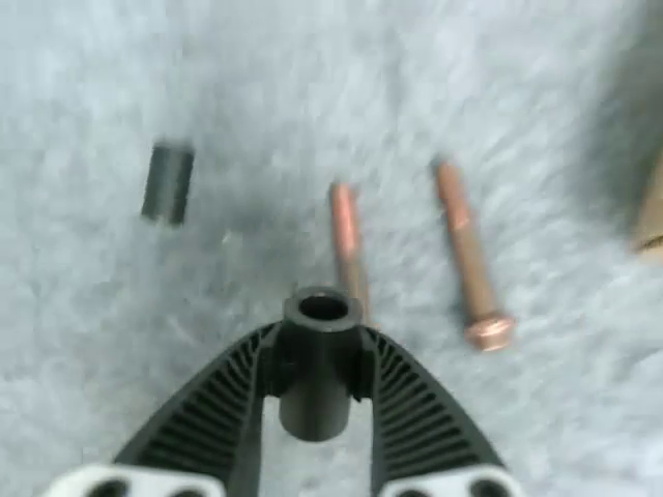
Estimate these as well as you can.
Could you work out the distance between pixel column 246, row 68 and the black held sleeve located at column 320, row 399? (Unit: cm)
17.0cm
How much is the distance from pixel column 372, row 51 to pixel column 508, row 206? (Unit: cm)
9.3cm
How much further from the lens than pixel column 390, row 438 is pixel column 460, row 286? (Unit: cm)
9.8cm
